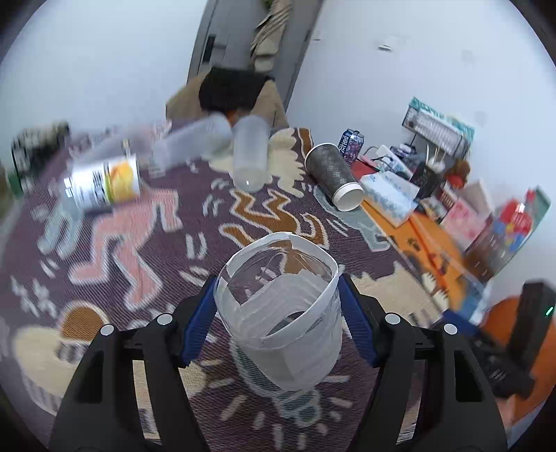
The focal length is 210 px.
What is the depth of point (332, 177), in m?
0.382
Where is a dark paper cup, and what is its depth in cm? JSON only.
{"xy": [325, 163], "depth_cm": 40.0}
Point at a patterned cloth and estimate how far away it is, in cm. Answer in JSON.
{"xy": [151, 251], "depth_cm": 21.9}
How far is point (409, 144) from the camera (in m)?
0.807
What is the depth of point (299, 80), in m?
1.493
